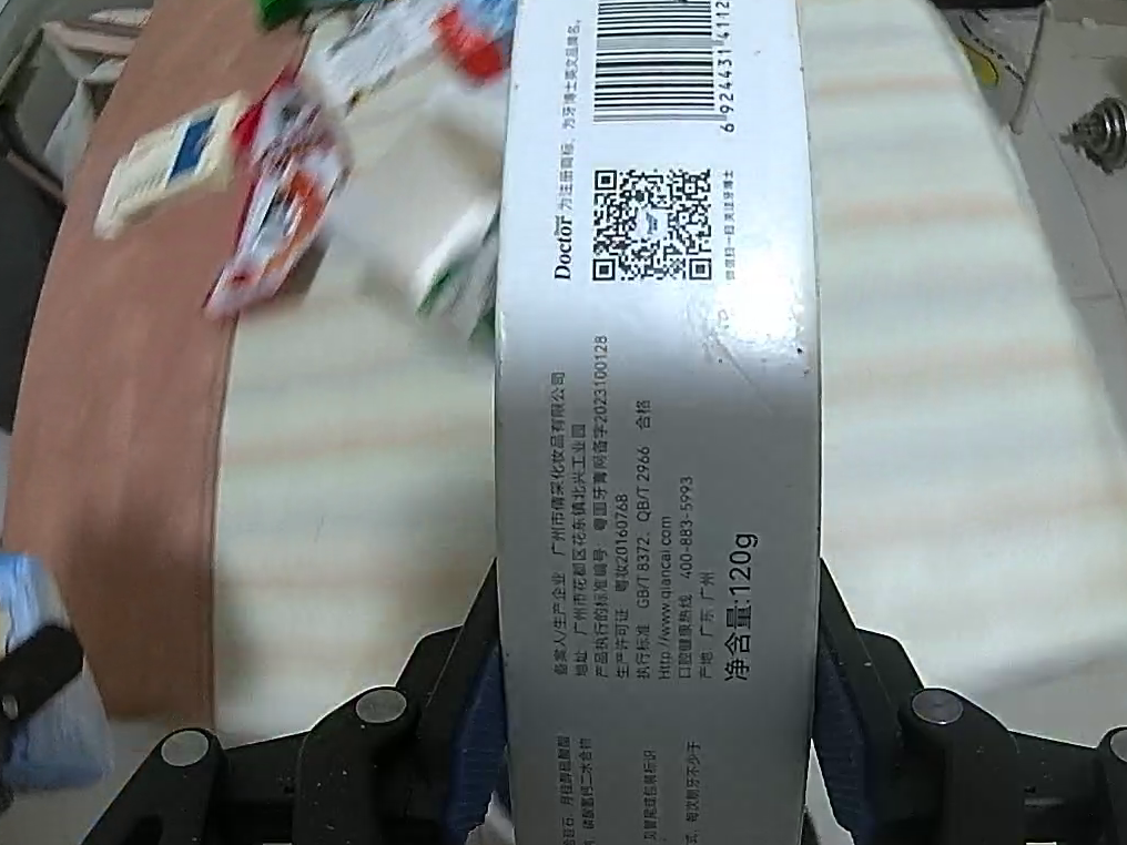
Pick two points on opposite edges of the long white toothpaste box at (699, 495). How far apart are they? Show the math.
Real span: about 4.5 cm
Edge pixels: (497, 495), (819, 495)
Span in pixels = 819 - 497 = 322 px
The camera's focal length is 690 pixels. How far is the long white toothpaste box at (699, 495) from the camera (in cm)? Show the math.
Depth = focal length * real span / span in pixels = 690 * 4.5 / 322 = 9.6 cm
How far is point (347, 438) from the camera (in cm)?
29.7
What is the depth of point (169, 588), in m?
0.288
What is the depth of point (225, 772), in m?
0.066
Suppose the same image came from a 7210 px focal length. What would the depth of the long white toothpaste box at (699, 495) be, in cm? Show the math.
Depth = focal length * real span / span in pixels = 7210 * 4.5 / 322 = 100.8 cm
